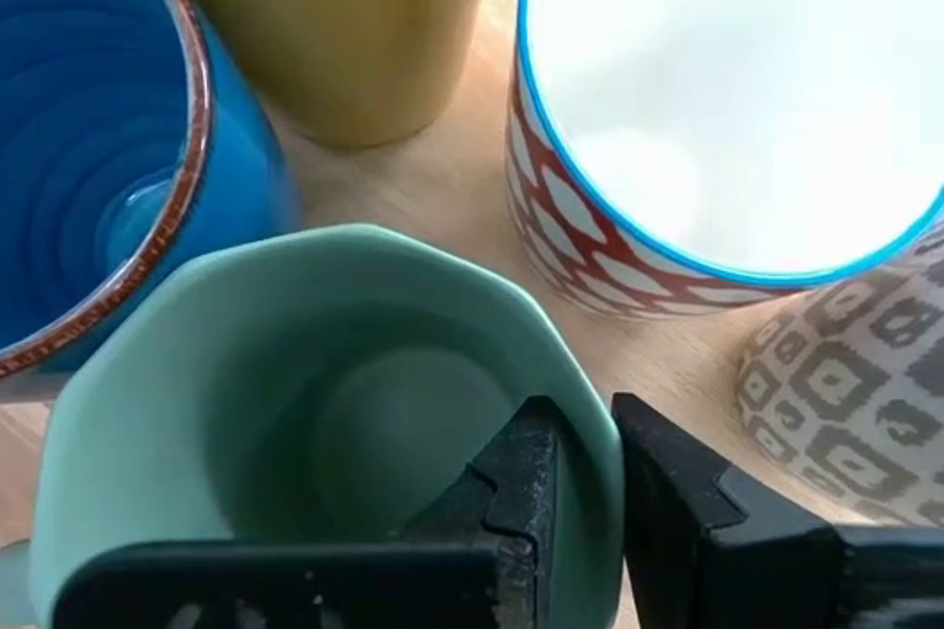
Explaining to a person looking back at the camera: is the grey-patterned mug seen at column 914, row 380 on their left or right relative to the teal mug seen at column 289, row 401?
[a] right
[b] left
b
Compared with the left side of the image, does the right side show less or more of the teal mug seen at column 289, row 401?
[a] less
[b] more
a
